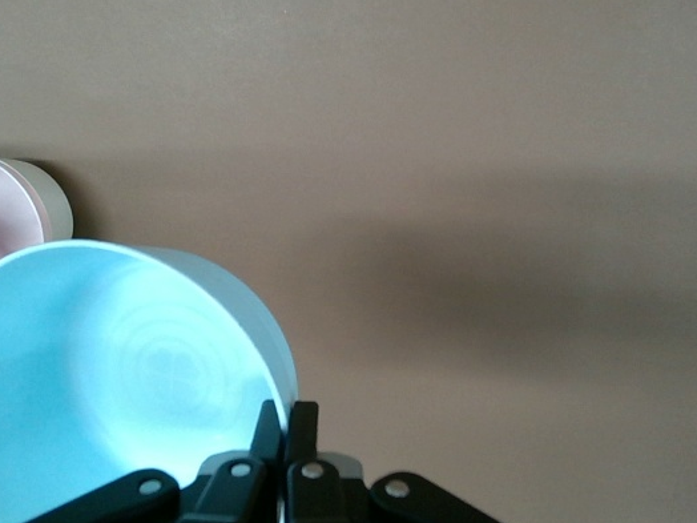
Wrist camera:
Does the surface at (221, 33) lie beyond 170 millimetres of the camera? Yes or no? yes
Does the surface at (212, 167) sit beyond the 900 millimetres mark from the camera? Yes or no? no
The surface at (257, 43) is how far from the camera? around 378 millimetres
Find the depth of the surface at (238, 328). around 140 millimetres
